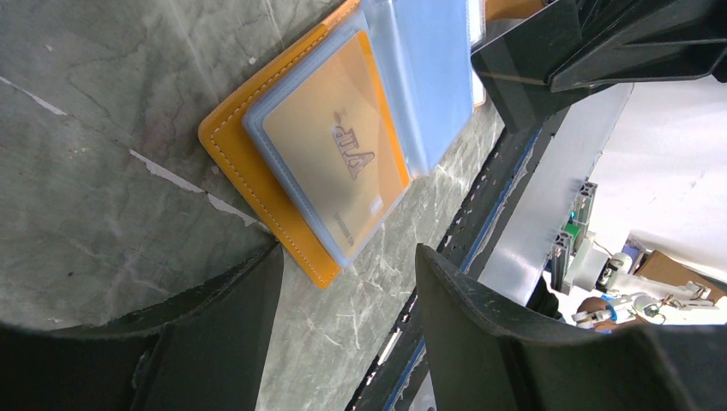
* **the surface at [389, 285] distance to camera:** 24.6 cm
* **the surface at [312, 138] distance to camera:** 13.3 cm
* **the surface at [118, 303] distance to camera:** 11.1 cm
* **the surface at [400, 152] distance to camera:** 18.0 cm
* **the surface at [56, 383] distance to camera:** 4.4 cm
